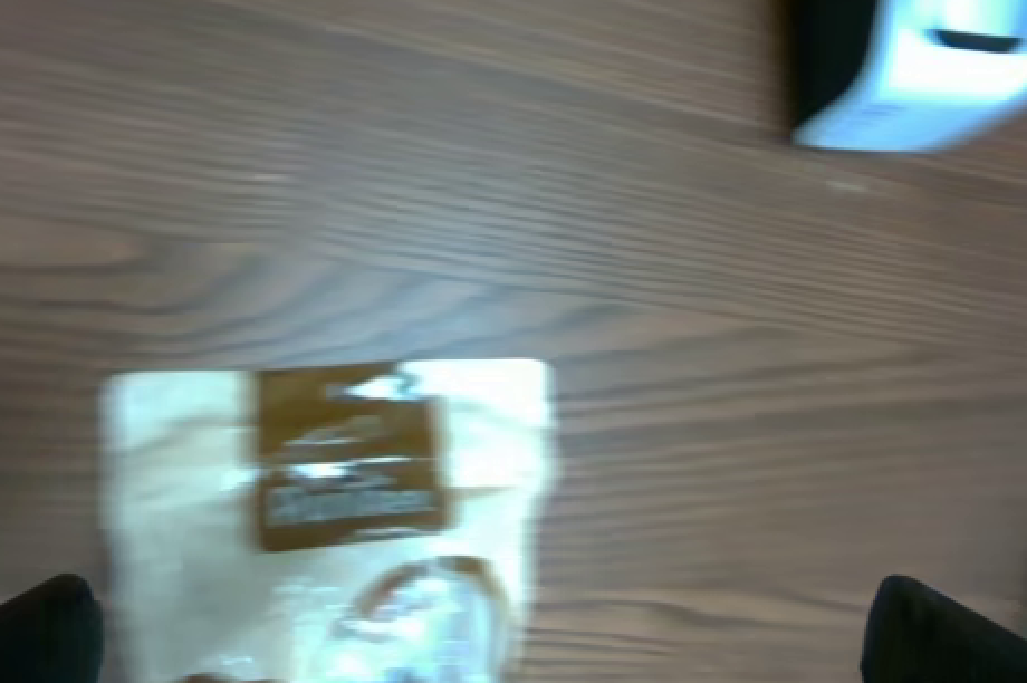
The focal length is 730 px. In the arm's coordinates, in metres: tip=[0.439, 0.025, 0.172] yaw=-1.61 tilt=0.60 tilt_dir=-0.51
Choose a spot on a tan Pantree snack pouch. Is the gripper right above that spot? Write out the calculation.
Tan Pantree snack pouch: at (322, 496)
Spot straight below the gripper: (329, 490)
Error right in the image ~ -0.002 m
Error up in the image ~ -0.002 m
Image right, in the arm's axes = (cos(yaw), sin(yaw)) = (cos(-1.61), sin(-1.61)) = (-0.039, -0.999)
Image up, in the arm's axes = (-sin(yaw), cos(yaw)) = (0.999, -0.039)
Move = error right * image right + error up * image up = -0.002 * (-0.039, -0.999) + (-0.002) * (0.999, -0.039) = (-0.002, 0.002) m
Goal = tip + move = (0.439, 0.025) + (-0.002, 0.002) = (0.437, 0.027) m
Length of the move = sqrt((-0.002)**2 + 0.002**2) = 0.003 m
Lined up (within 0.02 m)? 0.003 < 0.02, so yes
